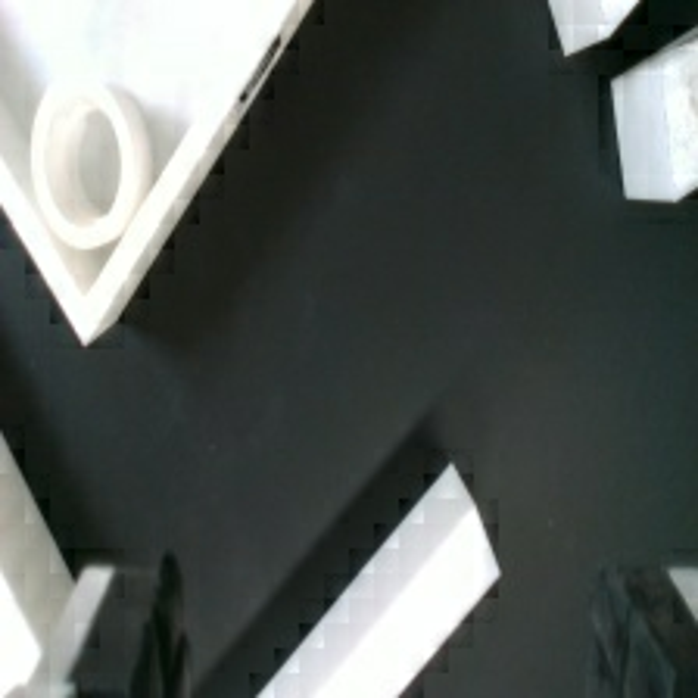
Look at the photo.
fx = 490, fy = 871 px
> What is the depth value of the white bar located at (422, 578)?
7.7 inches.
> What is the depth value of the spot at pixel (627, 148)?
8.4 inches.
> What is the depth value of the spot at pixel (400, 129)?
8.1 inches.
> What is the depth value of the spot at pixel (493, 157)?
8.3 inches.
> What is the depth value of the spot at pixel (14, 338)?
7.6 inches.
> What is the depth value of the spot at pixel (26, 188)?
6.6 inches.
